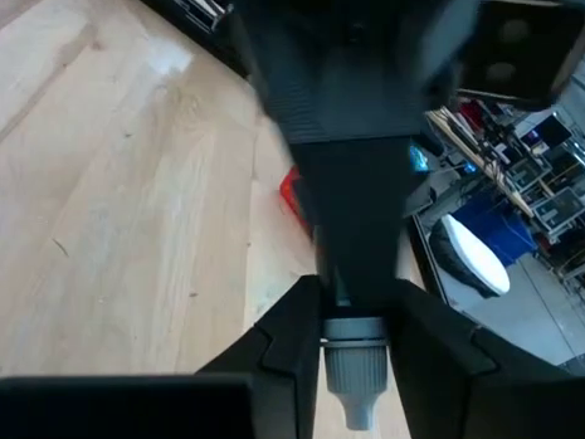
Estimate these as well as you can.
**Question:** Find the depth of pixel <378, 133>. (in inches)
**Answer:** ~3 inches

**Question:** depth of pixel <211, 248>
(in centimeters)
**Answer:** ~33 centimeters

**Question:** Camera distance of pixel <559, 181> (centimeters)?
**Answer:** ~453 centimeters

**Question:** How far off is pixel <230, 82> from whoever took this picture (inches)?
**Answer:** ~21 inches

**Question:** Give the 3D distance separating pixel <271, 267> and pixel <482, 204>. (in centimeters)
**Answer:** ~301 centimeters

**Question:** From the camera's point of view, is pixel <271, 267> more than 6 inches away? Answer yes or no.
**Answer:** yes

